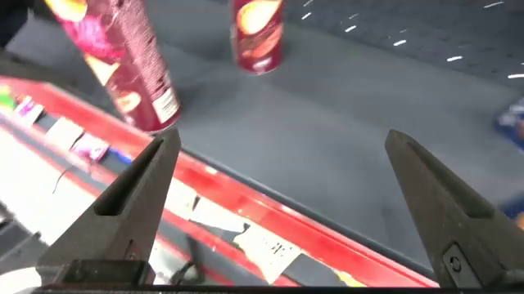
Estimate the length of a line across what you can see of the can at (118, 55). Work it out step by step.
Real size ≈ 6.5 cm
Opposite edges: (93, 72), (153, 32)
Size in pixels = √((153 − 93)² + (72 − 32)²) = 72 px
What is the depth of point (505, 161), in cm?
28.9
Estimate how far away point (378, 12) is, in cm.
37.2
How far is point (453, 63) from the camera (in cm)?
37.1
